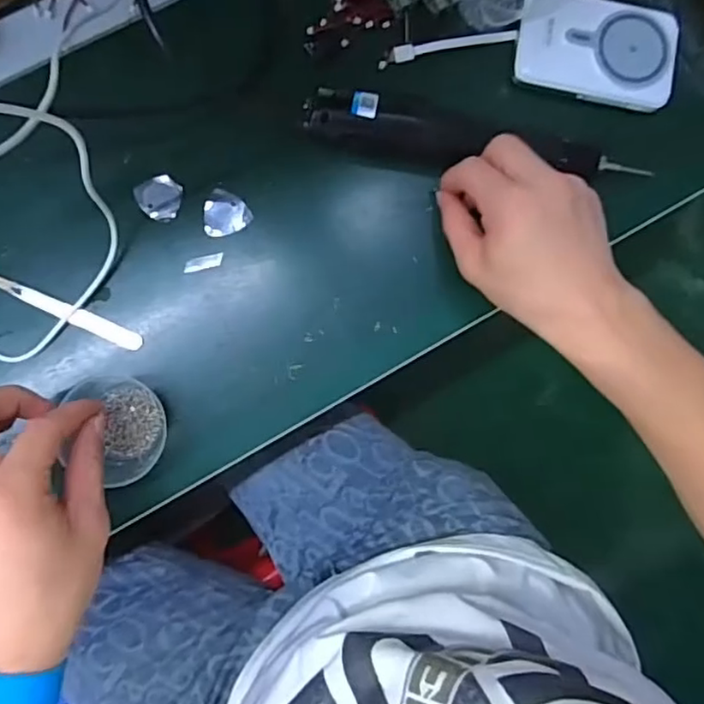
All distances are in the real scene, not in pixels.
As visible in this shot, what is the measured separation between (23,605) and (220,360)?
0.180 m

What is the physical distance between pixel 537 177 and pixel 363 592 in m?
0.322

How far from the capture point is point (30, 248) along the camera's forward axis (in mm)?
392

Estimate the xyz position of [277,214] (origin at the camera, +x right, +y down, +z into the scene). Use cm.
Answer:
(-5.1, -9.6, 42.2)

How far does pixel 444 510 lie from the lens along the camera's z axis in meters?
0.552

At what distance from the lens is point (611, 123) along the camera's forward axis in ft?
1.511

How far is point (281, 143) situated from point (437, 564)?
33.3 cm

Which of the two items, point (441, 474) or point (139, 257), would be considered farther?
point (441, 474)

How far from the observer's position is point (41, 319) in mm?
398

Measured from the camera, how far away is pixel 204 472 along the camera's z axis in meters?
0.412

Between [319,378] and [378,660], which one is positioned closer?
[378,660]

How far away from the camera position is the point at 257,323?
1.375ft

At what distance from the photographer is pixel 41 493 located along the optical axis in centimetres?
29.5

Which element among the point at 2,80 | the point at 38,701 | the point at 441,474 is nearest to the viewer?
the point at 38,701

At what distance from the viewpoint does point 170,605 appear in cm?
58.8

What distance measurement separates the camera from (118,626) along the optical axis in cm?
57.3

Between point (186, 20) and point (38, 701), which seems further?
point (186, 20)

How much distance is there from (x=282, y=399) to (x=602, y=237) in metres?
0.225

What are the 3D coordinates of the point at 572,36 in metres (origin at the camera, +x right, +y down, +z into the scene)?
(0.154, -0.220, 0.423)

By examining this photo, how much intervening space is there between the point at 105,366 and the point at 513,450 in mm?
844

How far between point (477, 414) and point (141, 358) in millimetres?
815

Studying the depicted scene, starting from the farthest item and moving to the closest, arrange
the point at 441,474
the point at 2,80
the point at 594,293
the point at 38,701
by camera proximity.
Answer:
1. the point at 441,474
2. the point at 2,80
3. the point at 594,293
4. the point at 38,701

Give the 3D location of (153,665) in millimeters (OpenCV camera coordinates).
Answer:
(-171, 268, 551)
